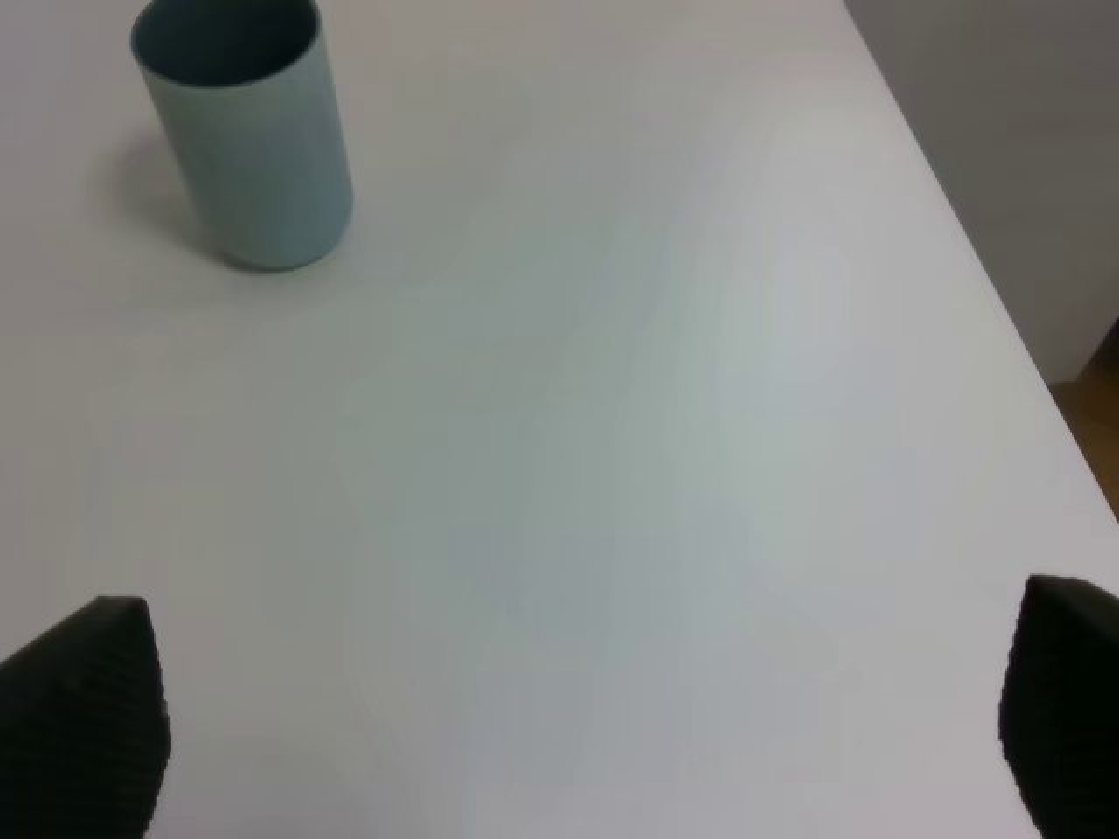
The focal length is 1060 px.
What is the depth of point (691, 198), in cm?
51.9
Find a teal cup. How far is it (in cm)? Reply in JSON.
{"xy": [247, 131], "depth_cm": 40.2}
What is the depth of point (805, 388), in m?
0.448
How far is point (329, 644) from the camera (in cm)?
36.5
